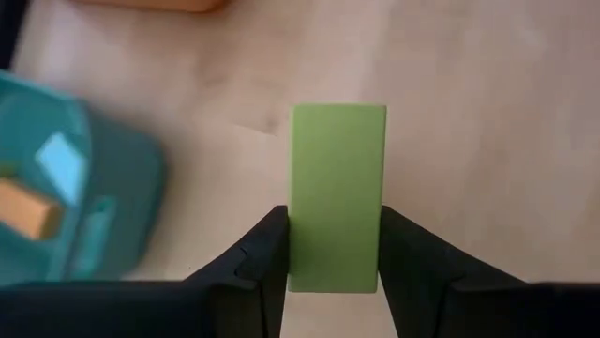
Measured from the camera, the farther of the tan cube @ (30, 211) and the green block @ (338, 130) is the tan cube.
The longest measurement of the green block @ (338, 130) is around 5.9 cm.
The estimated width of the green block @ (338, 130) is 2.8 cm.
